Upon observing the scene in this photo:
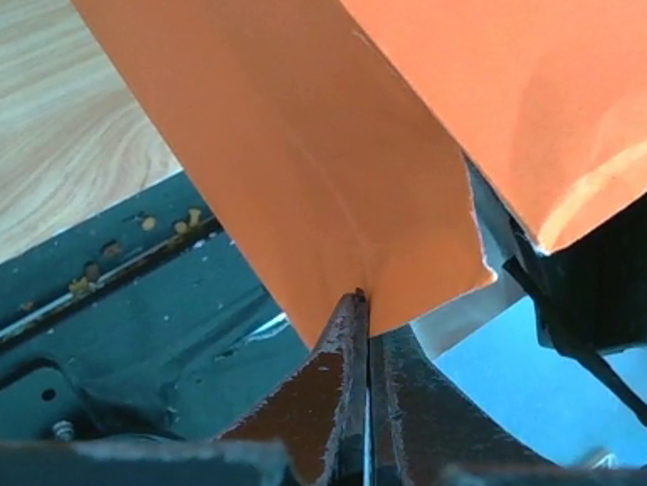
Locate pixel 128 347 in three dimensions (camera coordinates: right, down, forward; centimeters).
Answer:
(-9.5, 5.1, 36.5)

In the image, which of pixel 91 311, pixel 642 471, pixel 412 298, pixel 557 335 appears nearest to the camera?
pixel 642 471

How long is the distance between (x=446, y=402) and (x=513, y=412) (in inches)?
19.41

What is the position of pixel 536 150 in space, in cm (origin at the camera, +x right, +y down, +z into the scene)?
(2.9, -1.2, 9.6)

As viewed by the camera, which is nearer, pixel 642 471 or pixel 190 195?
pixel 642 471

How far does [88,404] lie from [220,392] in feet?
0.227

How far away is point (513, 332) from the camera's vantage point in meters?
0.518

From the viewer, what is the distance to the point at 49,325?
13.65 inches

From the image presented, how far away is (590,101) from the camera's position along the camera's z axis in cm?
9.6

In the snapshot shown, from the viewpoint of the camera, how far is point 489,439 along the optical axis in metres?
0.077

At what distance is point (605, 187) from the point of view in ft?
0.309

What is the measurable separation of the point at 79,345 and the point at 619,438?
1.659 feet

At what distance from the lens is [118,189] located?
0.338 metres

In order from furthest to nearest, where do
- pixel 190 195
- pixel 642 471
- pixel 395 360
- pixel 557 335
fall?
pixel 190 195, pixel 557 335, pixel 395 360, pixel 642 471

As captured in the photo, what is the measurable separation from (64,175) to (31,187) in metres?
0.014

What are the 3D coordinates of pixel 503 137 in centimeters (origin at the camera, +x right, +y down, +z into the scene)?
(2.4, -1.4, 9.6)

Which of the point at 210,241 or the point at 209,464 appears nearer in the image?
the point at 209,464

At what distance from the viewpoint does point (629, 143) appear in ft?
0.310

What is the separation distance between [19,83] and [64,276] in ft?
0.324

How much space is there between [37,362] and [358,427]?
29.6cm

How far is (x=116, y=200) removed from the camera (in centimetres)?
33.9

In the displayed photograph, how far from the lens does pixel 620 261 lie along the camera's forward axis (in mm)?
184

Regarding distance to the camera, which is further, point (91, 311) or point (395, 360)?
point (91, 311)
